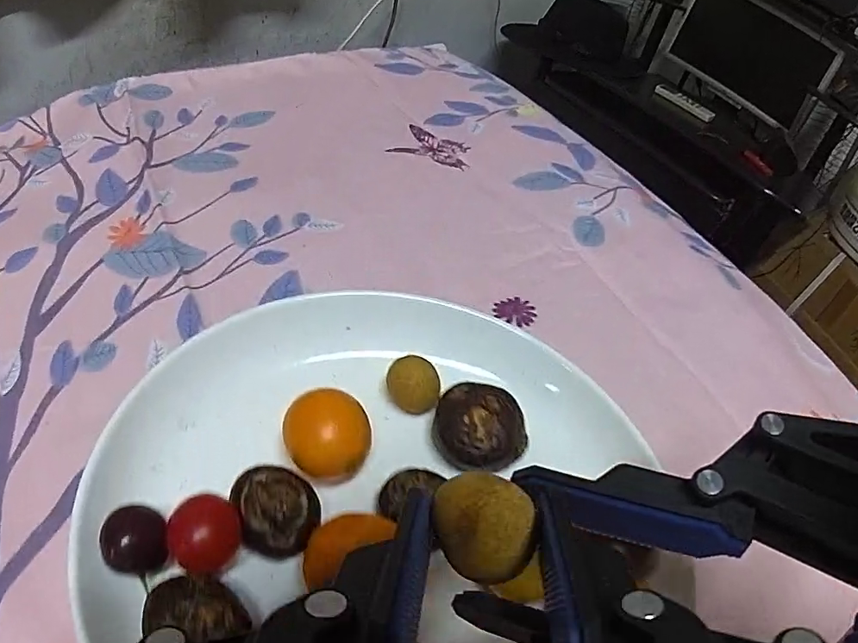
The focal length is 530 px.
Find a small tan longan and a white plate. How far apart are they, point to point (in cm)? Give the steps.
Small tan longan: at (412, 383), depth ≈ 24.5 cm
White plate: at (352, 343), depth ≈ 26.1 cm
Difference across the image ≈ 3.8 cm
Depth difference = 26.1 - 24.5 = 1.6 cm
Total distance = √(difference across the image² + depth difference²) = √(3.8² + 1.6²) = 4.1 cm
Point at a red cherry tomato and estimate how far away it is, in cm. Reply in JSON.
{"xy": [203, 534], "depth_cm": 16.2}
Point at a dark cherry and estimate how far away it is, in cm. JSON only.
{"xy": [132, 539], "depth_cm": 15.6}
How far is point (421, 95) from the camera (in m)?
0.49
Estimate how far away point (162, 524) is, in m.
0.17
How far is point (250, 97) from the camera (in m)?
0.41
